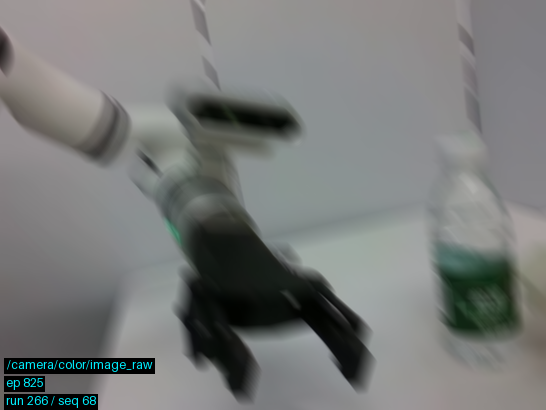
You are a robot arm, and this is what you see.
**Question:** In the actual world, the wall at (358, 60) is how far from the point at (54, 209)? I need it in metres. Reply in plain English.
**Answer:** Somewhere around 0.514 m.

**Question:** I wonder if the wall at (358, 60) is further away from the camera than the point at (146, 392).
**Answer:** Yes.

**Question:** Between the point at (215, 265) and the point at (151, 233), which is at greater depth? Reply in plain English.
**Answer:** The point at (151, 233), by depth.

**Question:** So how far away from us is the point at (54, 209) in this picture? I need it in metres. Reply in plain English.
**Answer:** The depth is 0.776 m.

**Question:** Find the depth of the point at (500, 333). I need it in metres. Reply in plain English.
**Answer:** 0.400 m from the camera.

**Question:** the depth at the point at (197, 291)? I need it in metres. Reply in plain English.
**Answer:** I'd estimate 0.295 m.

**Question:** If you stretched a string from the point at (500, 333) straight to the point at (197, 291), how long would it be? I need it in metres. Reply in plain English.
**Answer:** The distance is about 0.245 m.

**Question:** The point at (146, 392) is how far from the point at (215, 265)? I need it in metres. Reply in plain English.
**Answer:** Straight line: 0.215 m.

